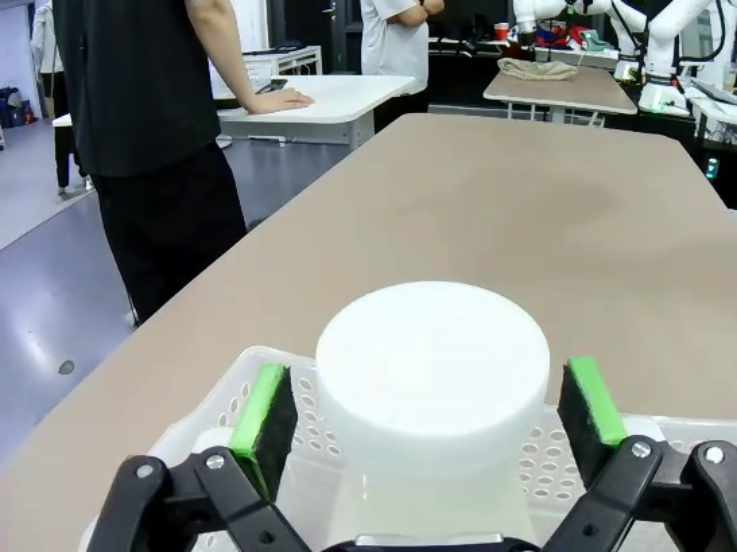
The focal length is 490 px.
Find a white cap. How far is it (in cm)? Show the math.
Pixel: (433, 369)
Edges: (318, 378), (547, 378)
Size in the image = 547 - 318 = 229 px
Physical size ≈ 5.2 cm
Depth = focal length * physical size / size in the image = 490 * 5.2 / 229 = 11.1 cm
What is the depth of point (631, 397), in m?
0.314
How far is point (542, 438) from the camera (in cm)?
21.9
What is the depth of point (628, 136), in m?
0.922
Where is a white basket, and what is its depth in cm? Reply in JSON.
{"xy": [546, 465], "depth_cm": 22.2}
